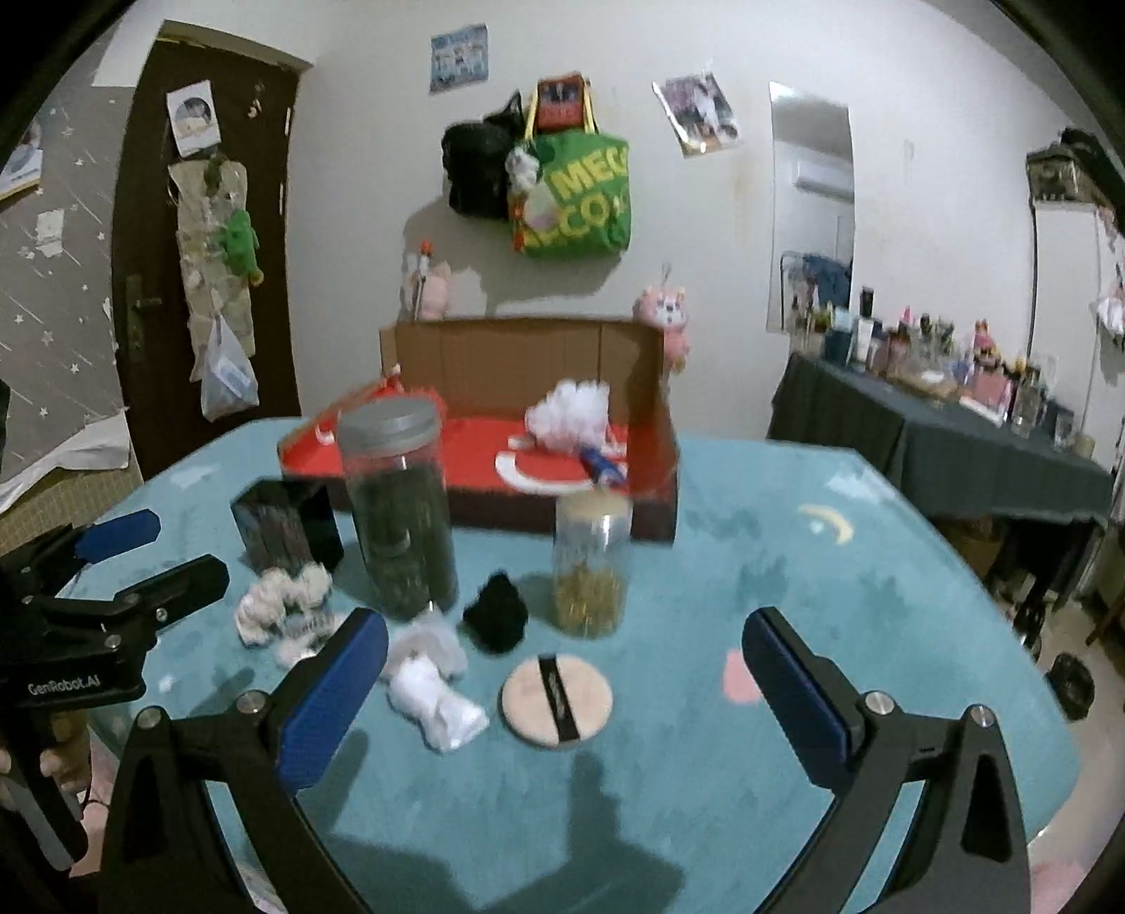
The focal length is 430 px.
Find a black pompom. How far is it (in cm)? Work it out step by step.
Pixel: (496, 612)
Edge pixels: (477, 592), (518, 644)
Size in pixels = sqrt((518 - 477)**2 + (644 - 592)**2) = 66 px
True size ~ 3.7 cm
Distance = focal length * true size / size in pixels = 430 * 3.7 / 66 = 24.1 cm
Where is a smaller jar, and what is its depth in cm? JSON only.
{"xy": [591, 567], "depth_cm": 22.1}
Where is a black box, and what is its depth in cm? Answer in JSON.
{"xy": [285, 524], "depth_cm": 24.5}
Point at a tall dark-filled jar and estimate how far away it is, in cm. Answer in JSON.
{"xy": [398, 507], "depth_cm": 20.9}
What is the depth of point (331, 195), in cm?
113.6
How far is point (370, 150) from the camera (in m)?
1.047
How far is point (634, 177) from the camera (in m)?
1.034
